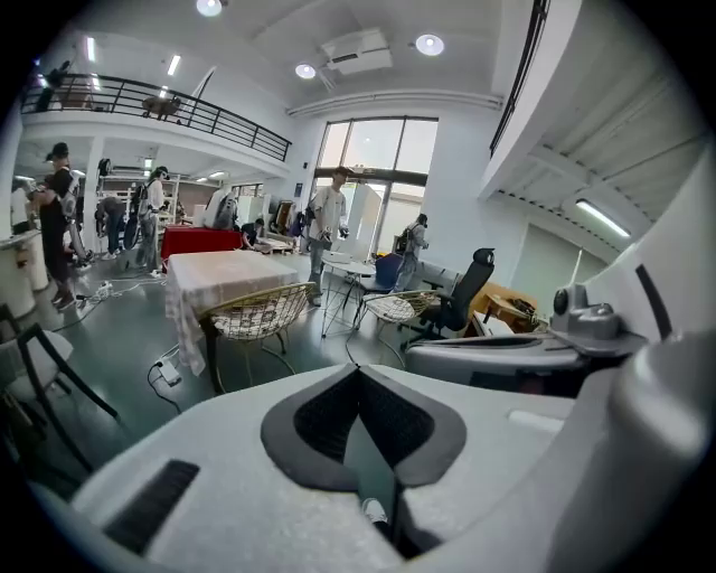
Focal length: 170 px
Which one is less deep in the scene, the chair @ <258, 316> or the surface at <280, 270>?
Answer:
The chair @ <258, 316>
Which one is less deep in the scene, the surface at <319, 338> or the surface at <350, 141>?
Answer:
The surface at <319, 338>
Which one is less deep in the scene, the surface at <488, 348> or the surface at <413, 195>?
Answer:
The surface at <488, 348>
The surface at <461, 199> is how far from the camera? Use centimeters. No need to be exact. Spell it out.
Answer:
Three hundred four centimetres
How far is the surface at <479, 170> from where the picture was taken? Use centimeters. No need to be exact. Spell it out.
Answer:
Two hundred seventy-four centimetres
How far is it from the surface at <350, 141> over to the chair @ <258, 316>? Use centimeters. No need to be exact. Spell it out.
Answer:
Five hundred thirty centimetres
